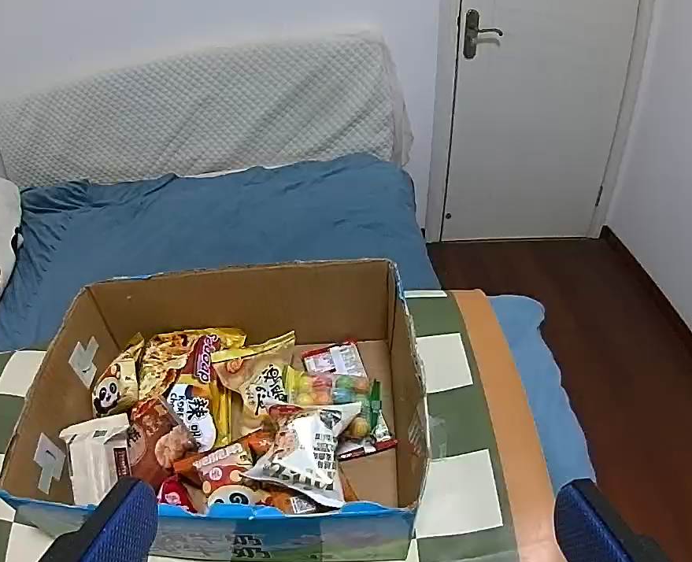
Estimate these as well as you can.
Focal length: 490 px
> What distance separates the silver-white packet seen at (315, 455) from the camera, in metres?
0.344 metres
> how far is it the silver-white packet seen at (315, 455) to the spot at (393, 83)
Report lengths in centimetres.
147.5 centimetres
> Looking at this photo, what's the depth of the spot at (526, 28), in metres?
1.468 metres
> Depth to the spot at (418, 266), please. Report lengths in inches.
47.3 inches
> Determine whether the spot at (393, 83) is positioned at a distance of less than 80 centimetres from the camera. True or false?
false
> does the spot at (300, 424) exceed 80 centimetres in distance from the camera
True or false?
false
